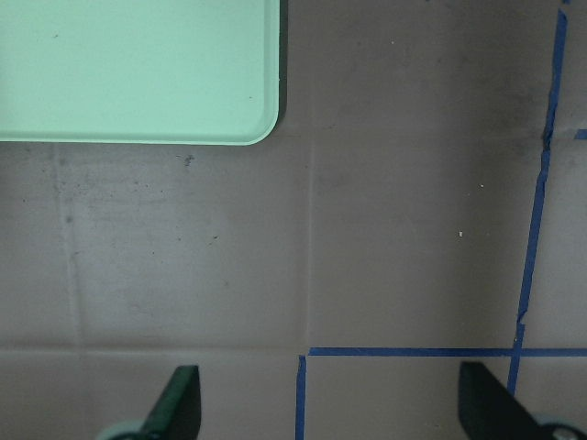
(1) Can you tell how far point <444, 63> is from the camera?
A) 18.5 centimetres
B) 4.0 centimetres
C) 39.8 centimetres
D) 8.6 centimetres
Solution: C
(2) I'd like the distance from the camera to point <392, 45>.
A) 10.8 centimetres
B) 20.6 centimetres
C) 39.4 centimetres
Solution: C
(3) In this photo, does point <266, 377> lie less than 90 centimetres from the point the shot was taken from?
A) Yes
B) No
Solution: A
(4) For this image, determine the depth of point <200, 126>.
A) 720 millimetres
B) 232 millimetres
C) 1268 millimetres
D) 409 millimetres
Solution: D
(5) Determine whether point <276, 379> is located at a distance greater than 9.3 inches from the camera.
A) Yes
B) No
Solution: A
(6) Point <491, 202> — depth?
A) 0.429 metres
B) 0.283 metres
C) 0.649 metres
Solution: A
